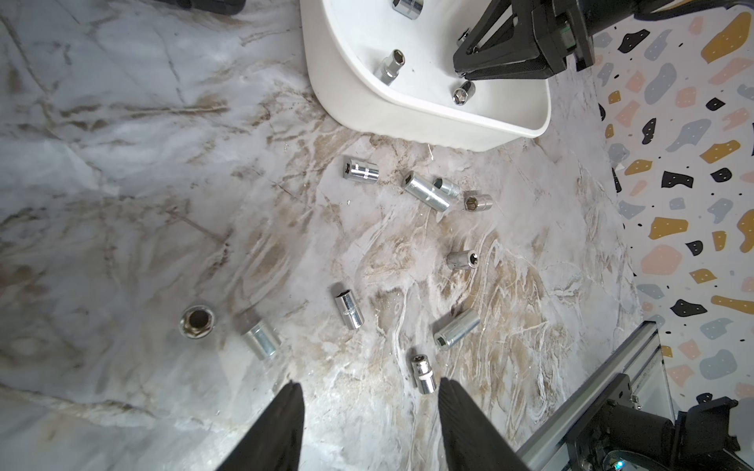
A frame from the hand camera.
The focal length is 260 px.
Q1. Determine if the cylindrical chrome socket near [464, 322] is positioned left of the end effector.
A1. No.

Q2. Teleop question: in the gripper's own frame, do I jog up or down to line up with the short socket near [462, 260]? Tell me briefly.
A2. Go down.

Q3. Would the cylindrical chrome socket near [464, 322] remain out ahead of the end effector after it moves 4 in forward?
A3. Yes.

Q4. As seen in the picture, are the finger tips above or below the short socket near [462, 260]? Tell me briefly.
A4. In the picture, the finger tips are below the short socket near [462, 260].

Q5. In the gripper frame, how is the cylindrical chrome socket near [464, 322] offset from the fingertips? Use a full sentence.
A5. It's 8.4 cm right, 8.1 cm down and 12.4 cm forward in the gripper's frame.

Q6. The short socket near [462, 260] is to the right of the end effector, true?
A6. Yes.

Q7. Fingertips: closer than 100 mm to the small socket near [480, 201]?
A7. No.

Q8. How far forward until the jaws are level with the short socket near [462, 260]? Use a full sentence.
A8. Measured along the approach axis, the fingertips are short of the short socket near [462, 260] by 15.0 cm.

